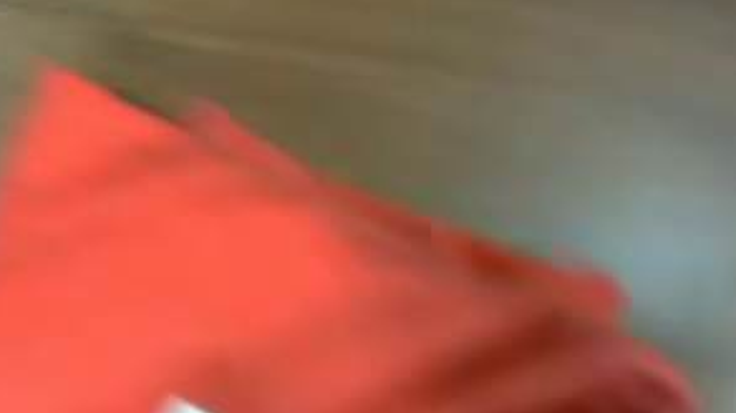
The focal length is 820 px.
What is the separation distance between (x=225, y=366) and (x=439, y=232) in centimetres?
8.8

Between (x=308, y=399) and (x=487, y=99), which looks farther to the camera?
(x=487, y=99)

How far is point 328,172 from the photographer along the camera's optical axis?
0.28 m

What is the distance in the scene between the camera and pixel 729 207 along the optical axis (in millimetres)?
336

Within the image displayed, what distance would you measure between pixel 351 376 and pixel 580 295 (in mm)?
92

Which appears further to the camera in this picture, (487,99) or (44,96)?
(487,99)

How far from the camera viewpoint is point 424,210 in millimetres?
291

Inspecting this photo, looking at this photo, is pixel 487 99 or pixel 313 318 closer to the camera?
pixel 313 318

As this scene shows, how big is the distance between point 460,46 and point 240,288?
0.370 feet

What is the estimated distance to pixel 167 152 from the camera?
25.7 cm

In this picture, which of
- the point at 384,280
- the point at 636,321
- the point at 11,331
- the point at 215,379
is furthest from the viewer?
the point at 636,321

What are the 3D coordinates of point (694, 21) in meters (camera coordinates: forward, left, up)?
(0.327, -0.118, 0.068)

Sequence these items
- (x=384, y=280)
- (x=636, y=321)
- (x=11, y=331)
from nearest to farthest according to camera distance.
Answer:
(x=11, y=331), (x=384, y=280), (x=636, y=321)

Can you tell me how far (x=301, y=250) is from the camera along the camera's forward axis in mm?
274

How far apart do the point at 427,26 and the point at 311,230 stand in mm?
81

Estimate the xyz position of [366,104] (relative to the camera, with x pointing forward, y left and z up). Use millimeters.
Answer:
(282, 2, 34)

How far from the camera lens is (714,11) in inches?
13.00

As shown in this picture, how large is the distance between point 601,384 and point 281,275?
12.8 cm

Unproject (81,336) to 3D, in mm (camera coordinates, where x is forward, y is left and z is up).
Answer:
(249, 91, -41)

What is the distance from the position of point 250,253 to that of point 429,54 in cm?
9.2

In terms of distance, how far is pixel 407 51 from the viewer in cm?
28.6

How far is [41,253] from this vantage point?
0.800 feet

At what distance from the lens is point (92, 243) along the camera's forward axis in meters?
0.25
